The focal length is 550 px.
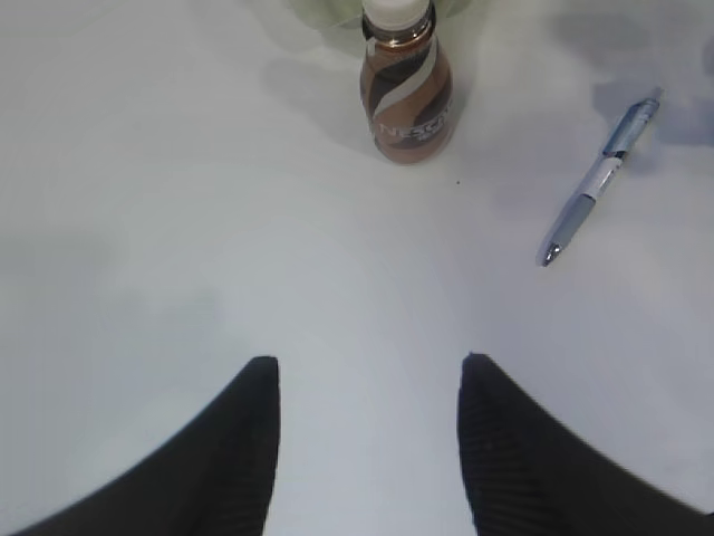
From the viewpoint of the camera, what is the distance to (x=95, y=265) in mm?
423

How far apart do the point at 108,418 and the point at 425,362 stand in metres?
0.23

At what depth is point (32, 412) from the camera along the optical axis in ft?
1.33

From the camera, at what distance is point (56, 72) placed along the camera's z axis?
466 millimetres

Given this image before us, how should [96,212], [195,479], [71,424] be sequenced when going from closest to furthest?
[195,479], [71,424], [96,212]

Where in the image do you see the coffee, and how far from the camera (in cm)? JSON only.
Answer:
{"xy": [407, 94], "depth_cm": 31.0}

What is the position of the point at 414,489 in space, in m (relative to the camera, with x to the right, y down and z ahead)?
(0.036, 0.154, 0.356)

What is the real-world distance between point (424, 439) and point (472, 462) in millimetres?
268

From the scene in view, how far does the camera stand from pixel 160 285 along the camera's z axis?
411 mm

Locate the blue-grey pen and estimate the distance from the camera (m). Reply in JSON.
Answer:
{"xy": [597, 180], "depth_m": 0.374}

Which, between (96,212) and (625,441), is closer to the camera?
(625,441)

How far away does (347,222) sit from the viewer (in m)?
0.40

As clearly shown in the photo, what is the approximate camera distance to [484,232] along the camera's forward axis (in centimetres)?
38.5

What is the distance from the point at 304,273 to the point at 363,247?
0.05m

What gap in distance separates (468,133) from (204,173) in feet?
0.66

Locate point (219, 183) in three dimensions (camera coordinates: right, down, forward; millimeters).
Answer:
(-107, -51, 422)

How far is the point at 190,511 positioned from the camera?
0.215 feet

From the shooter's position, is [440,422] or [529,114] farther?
[529,114]

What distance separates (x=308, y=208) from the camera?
40.8cm
